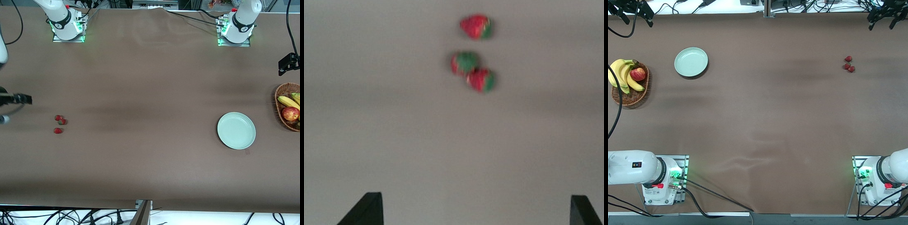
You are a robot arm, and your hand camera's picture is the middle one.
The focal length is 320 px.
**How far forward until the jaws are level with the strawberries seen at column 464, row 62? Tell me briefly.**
Roughly 24.8 centimetres ahead of the tips.

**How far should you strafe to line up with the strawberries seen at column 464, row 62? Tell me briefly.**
About 3.2 centimetres left, I think.

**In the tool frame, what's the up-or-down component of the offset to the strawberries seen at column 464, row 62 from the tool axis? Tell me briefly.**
Estimate: 6.0 centimetres up.

